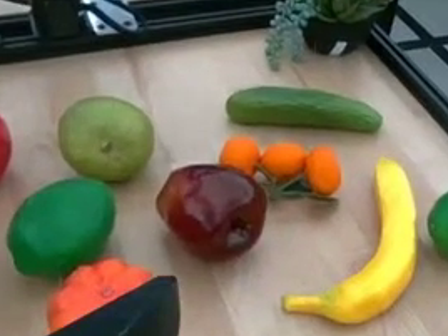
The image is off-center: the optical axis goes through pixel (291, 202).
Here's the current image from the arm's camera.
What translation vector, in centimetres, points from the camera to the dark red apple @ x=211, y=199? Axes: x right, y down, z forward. (-6.2, -0.2, 40.7)
